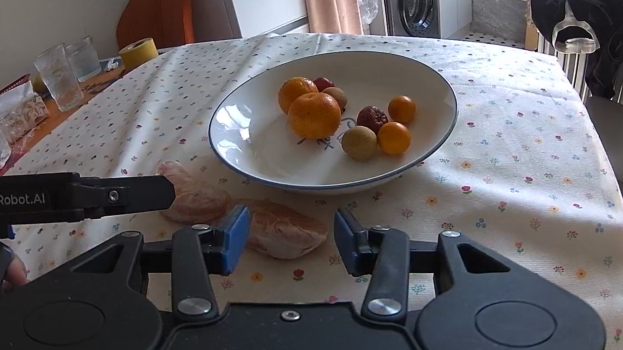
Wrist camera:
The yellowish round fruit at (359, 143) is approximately 2.9 cm in width.
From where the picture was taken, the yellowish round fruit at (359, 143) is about 23.8 cm away.
